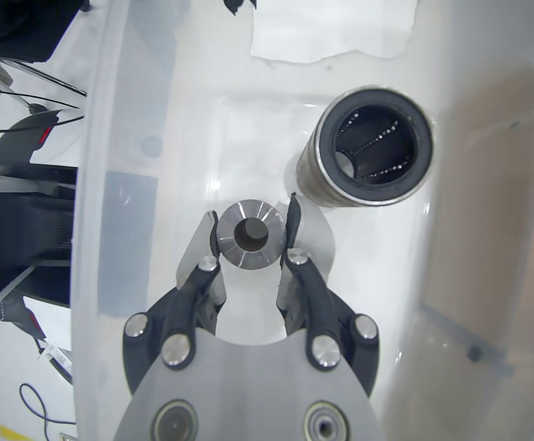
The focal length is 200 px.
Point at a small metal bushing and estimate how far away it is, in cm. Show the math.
Position in the image: (232, 250)
Edges: (250, 199), (250, 269)
Apparent size = 269 − 199 = 70 px
Physical size ≈ 3.7 cm
Depth = focal length × physical size ÷ apparent size = 200 × 3.7 ÷ 70 = 10.6 cm
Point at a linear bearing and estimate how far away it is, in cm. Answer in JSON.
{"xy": [367, 150], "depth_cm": 11.9}
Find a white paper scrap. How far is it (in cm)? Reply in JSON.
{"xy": [329, 29], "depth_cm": 14.9}
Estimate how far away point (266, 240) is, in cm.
10.6
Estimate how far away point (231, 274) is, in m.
0.16
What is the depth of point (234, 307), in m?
0.16
